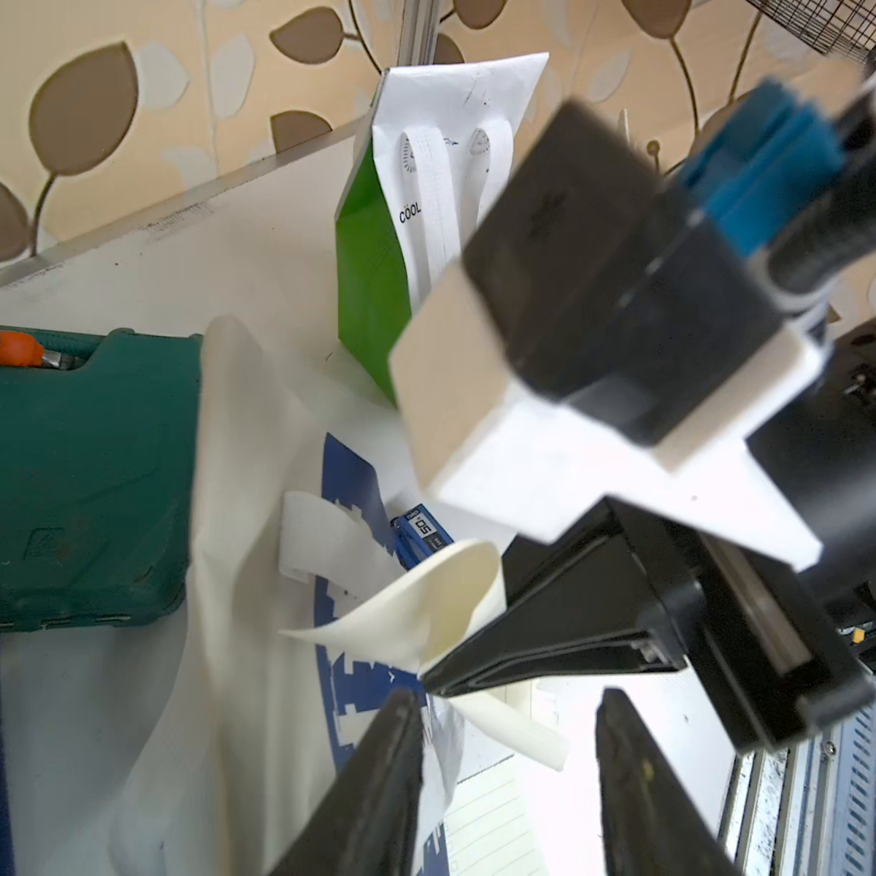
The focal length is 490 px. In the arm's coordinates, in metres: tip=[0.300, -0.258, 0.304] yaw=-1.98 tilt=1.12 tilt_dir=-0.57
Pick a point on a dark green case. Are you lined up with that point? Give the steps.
Dark green case: pixel (3, 485)
Spot straight below the gripper: (374, 783)
Gap right in the image ≈ -0.238 m
Gap up in the image ≈ 0.132 m
Image right, in the arm's axes = (cos(yaw), sin(yaw)) = (cos(-1.98), sin(-1.98)) = (-0.398, -0.917)
Image up, in the arm's axes = (-sin(yaw), cos(yaw)) = (0.917, -0.398)
Move = gap right × image right + gap up × image up = -0.238 × (-0.398, -0.917) + 0.132 × (0.917, -0.398) = (0.216, 0.166) m
Target = tip + move = (0.300, -0.258) + (0.216, 0.166) = (0.516, -0.092) m
Length of the move = √(0.216² + 0.166²) = 0.272 m
Lined up (within 0.02 m)? 0.272 ≥ 0.02, so no
